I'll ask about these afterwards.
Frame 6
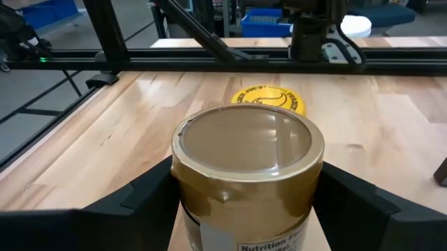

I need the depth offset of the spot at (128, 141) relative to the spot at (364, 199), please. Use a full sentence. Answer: Taking the spot at (364, 199) as the reference, the spot at (128, 141) is farther away by 22.3 cm.
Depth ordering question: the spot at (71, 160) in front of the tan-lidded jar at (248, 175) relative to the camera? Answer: No.
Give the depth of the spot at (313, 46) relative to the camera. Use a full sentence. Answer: The distance from the camera to the spot at (313, 46) is 36.8 cm.
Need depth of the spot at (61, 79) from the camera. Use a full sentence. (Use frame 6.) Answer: The distance from the camera to the spot at (61, 79) is 245.8 cm.
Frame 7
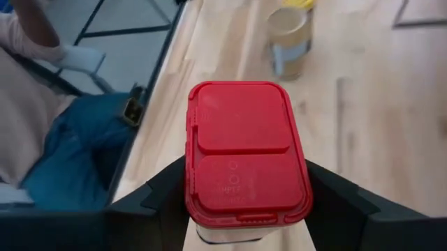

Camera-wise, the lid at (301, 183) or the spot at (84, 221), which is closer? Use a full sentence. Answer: Of the spot at (84, 221) and the lid at (301, 183), the one nearer the lens is the spot at (84, 221).
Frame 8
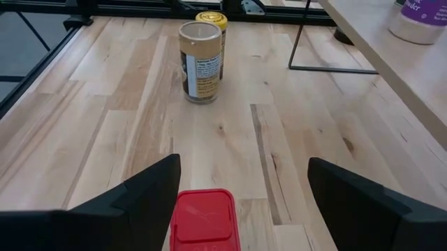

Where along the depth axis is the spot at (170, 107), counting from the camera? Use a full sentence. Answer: The spot at (170, 107) lies at roughly 36.0 cm from the camera.
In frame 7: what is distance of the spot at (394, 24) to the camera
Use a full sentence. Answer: In camera coordinates, the spot at (394, 24) has a depth of 39.9 cm.
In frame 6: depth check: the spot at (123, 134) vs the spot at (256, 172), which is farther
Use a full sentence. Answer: Between the spot at (123, 134) and the spot at (256, 172), the object deeper in the scene is the spot at (123, 134).
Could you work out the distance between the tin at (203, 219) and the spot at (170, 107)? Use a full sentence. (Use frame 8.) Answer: The distance separating the tin at (203, 219) and the spot at (170, 107) is roughly 23.1 cm.
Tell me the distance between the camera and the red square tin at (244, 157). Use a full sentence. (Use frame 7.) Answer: The z-distance from the camera to the red square tin at (244, 157) is 8.6 cm.
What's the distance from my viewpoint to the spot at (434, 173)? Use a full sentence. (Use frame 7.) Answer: The spot at (434, 173) has a depth from the camera of 28.9 cm.
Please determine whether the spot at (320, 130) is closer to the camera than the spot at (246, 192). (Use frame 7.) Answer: No.
